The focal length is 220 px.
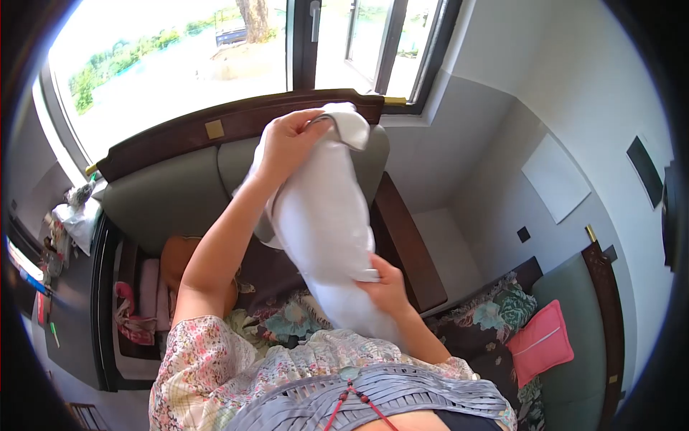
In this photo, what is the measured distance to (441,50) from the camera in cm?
68.0

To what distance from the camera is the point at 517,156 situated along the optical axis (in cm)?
95.2

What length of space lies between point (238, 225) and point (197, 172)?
1.821ft

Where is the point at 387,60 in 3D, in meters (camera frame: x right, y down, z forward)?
(0.198, -0.700, 0.800)

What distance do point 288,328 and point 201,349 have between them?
0.66 metres

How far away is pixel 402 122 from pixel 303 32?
65.4 centimetres

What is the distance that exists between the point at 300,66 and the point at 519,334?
1590 mm

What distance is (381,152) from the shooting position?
0.82 m

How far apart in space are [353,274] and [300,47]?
0.73 meters

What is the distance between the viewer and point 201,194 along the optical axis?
0.68 m

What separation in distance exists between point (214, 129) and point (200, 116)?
0.258 feet

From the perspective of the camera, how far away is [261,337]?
2.363ft

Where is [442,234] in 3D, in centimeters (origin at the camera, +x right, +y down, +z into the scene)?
(68.2, 12.4, 141.2)

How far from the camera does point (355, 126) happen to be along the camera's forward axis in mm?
331

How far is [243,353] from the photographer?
0.939 ft

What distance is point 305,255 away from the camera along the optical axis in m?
0.37

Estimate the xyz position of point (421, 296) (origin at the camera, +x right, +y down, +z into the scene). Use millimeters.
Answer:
(307, 316, 791)

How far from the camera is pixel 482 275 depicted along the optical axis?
4.225ft
